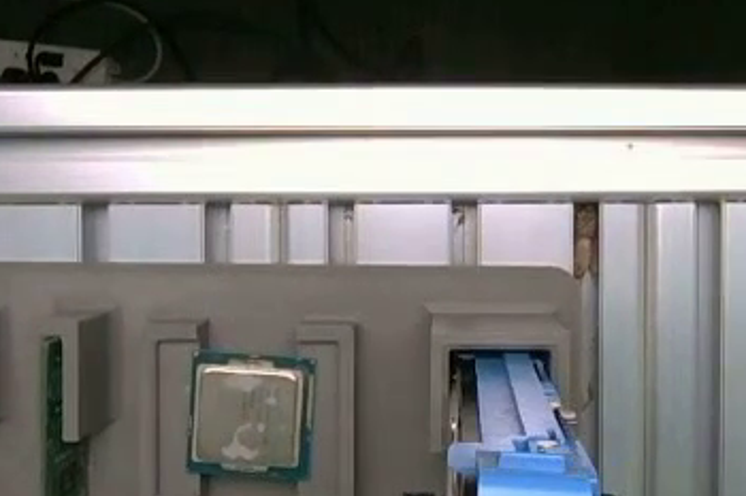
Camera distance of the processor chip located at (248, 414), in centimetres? 25.2 cm
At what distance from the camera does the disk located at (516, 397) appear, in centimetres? 18.4 cm
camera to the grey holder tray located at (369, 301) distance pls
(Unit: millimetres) 264 mm
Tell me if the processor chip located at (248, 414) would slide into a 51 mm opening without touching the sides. yes
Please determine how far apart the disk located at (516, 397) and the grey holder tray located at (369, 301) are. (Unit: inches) 3.6 in
